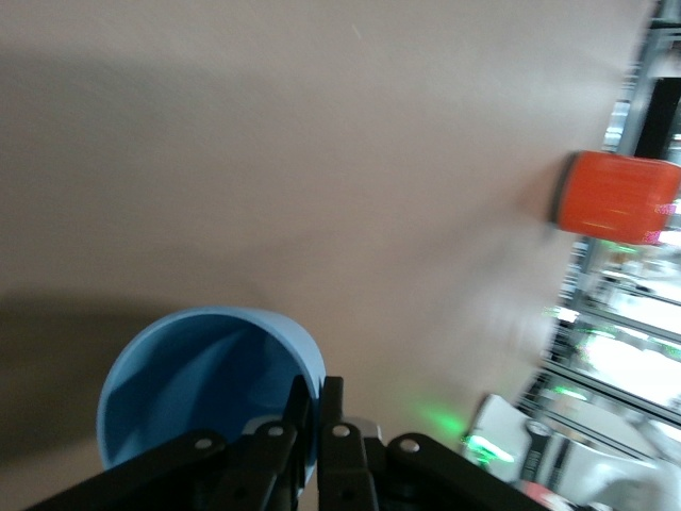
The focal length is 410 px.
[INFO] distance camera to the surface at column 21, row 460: 0.192 m
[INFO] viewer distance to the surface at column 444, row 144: 0.429 m
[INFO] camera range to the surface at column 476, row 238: 0.582 m
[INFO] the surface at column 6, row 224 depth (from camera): 0.162 m
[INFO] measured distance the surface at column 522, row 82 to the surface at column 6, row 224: 0.586 m
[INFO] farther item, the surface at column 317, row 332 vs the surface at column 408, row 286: the surface at column 408, row 286
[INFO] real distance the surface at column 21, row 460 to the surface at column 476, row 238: 0.530 m
